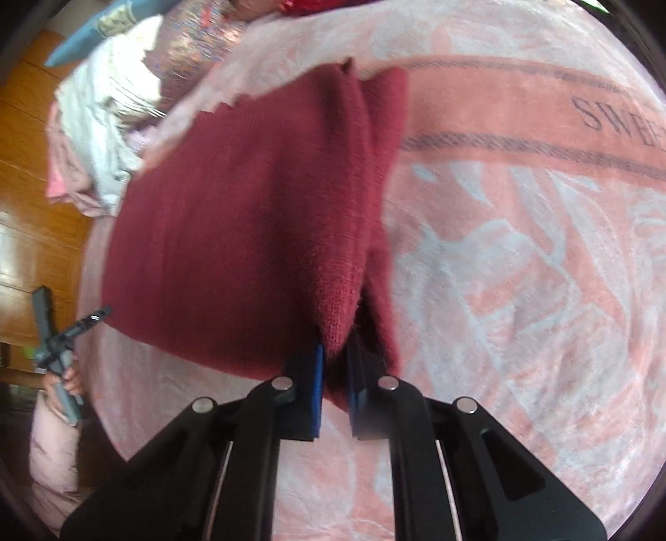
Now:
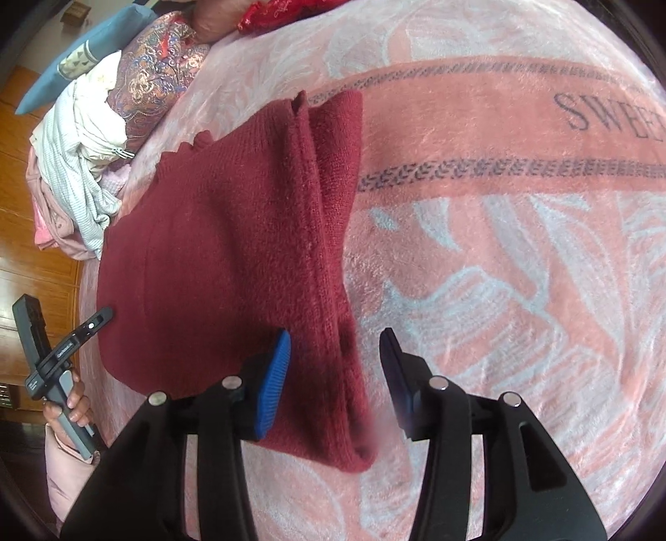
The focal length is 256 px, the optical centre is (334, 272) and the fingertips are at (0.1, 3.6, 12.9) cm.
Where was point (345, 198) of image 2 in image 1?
[390, 152]
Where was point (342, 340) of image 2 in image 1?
[379, 269]
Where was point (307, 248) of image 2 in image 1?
[354, 189]
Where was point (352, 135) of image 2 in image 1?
[398, 101]
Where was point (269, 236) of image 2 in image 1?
[314, 181]
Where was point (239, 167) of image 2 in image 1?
[283, 121]
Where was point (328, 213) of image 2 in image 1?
[375, 162]
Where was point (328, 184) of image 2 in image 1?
[375, 138]
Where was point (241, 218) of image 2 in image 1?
[282, 169]
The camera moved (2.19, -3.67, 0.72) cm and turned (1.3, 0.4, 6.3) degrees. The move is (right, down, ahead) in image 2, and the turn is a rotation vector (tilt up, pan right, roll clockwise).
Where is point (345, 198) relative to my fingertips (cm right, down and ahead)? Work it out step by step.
Same point in image 1: (390, 152)
Lens distortion: too large to triangulate
Estimated depth ≈ 14.7 cm
Right of the camera ≈ 0.6 cm
Down from the camera ≈ -4.4 cm
Offset = (right, down, depth) - fingertips = (0.6, -4.4, 14.7) - (0.1, 3.6, 12.9) = (0.5, -8.0, 1.8) cm
Between the fingers? no
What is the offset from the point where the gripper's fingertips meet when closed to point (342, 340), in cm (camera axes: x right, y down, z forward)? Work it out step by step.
Same point in image 1: (379, 269)
Lens distortion: small
Corrected for the turn = (379, 269) rotated by (-1.3, -0.4, -6.3) degrees = (377, 270)
Shift in y = 270 - 340 = -70 px
Pixels from centre = 270 - 272 = -2 px
Depth = (focal length * move down - pixels from centre * move ahead) / shift = (256 * (-3.67) - (-2) * 0.72) / (-70) = (-939.52 - (-1.44)) / (-70) = -938.08 / (-70) = 13.4 cm
Right of the camera = (x - centre x) * depth / focal length = (342 - 334) * 13.4 / 256 = 0.4 cm
Down from the camera = (y - centre y) * depth / focal length = (340 - 272) * 13.4 / 256 = 3.6 cm
Offset = (right, down, depth) - fingertips = (0.4, 3.6, 13.4) - (0.1, 3.6, 12.9) = (0.3, 0.0, 0.5) cm
Between the fingers? yes
